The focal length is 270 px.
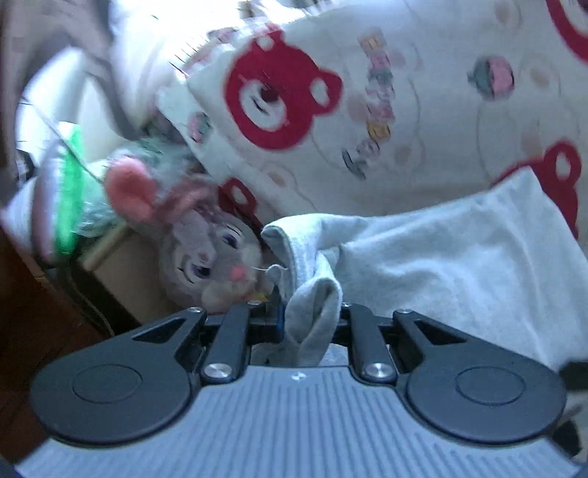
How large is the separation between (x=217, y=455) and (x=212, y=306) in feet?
1.33

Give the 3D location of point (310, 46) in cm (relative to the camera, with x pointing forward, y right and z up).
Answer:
(36.8, 2.2, 28.9)

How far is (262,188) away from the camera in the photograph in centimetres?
48.5

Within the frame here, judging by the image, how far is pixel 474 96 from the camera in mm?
287

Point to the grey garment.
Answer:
(459, 265)

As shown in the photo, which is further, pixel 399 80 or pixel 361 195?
pixel 361 195

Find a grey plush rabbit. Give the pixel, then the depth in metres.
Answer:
(217, 261), 0.408 metres

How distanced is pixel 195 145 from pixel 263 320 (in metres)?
0.48

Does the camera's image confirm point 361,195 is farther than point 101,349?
Yes

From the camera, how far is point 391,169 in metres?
0.40

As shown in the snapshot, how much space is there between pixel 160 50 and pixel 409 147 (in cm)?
81.9

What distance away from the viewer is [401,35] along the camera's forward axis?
0.30 metres

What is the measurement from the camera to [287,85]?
0.41 meters

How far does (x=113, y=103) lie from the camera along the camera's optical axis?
0.56 m

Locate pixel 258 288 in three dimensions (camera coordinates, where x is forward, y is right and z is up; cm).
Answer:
(44.3, -6.4, -9.9)

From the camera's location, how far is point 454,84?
295 millimetres

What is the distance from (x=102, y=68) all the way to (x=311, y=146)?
0.66 m

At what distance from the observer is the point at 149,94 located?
23.23 inches

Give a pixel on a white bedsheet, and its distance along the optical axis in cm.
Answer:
[423, 110], 33.2 cm

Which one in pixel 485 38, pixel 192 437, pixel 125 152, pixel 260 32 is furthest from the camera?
pixel 125 152
